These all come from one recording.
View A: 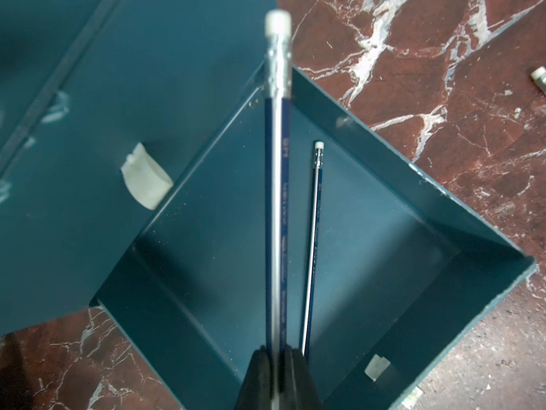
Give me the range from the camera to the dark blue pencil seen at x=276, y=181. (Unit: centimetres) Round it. roughly 8 centimeters
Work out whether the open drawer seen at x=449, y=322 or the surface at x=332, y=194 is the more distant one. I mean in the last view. the surface at x=332, y=194
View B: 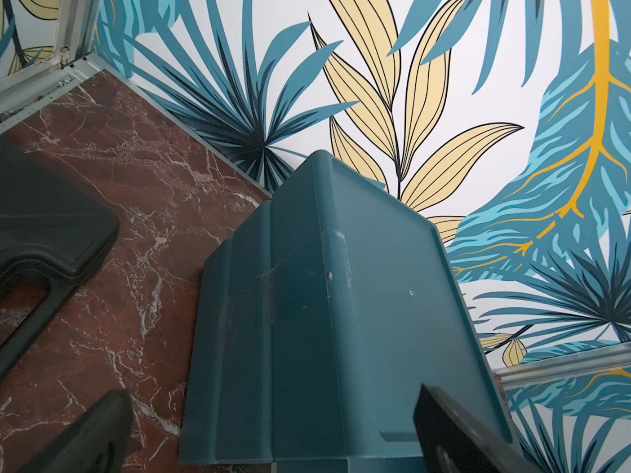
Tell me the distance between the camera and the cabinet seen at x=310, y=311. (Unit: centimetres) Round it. roughly 20 centimeters
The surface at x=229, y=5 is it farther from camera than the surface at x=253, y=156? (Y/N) N
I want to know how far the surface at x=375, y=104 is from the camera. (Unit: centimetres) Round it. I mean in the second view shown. roughly 47 centimeters
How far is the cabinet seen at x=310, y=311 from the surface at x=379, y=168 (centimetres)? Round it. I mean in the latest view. roughly 39 centimeters
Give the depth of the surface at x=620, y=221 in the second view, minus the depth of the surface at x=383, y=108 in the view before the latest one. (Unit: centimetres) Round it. 38 centimeters
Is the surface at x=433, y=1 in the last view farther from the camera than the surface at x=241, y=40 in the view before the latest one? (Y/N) Y
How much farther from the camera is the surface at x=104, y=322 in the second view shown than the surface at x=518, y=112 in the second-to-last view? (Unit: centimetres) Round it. 9 centimeters
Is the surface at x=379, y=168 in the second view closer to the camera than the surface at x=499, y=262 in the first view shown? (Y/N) N
